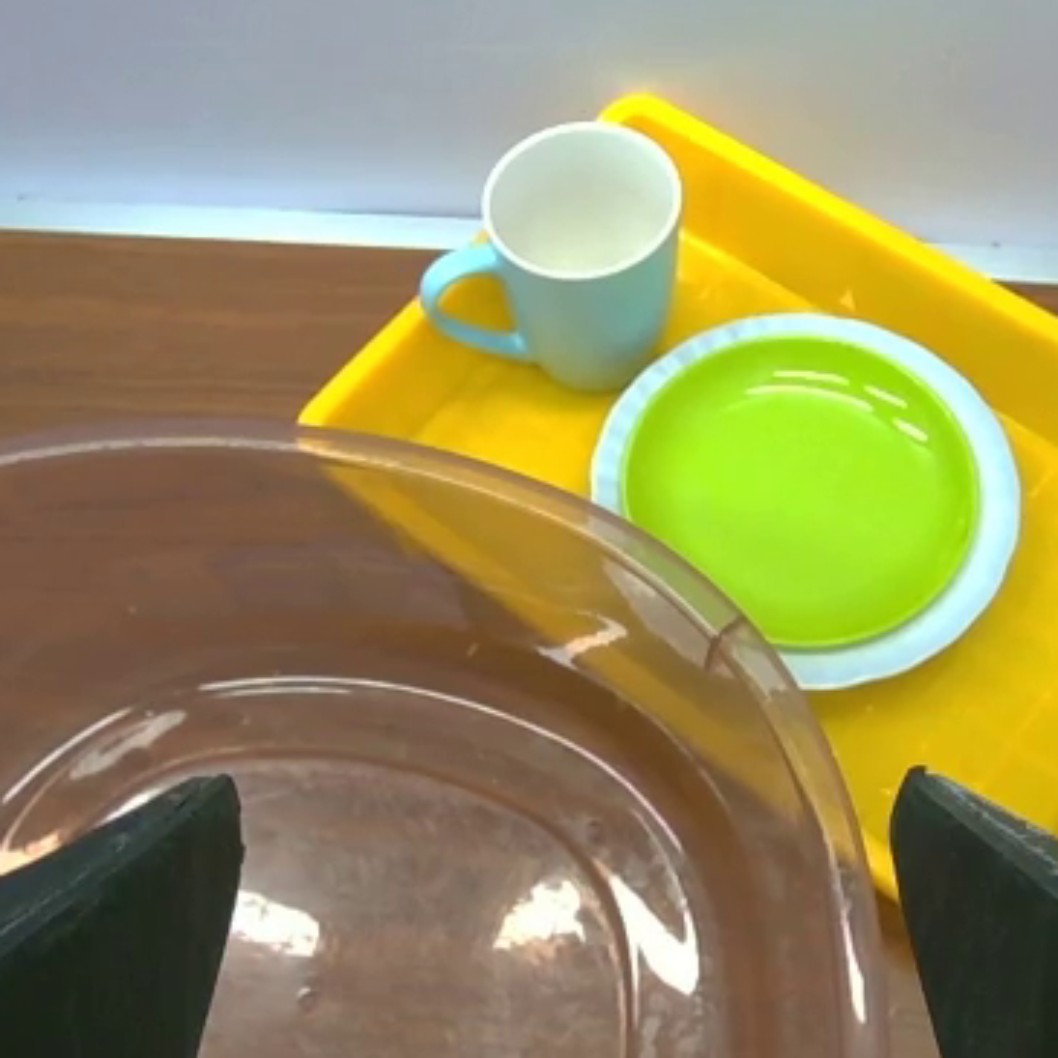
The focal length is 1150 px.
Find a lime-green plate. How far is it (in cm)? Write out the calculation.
Position in the image: (813, 485)
Endpoints: (682, 365), (937, 589)
Apparent size = sqrt((937 - 682)^2 + (589 - 365)^2) = 339 px
Real size ≈ 15.0 cm
Distance from the camera = focal length * real size / apparent size = 1150 * 15.0 / 339 = 50.9 cm
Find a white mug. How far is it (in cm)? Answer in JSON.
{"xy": [566, 239], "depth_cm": 48.2}
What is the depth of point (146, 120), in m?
0.593
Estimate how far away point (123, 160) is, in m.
0.620
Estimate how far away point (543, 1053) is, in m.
0.453
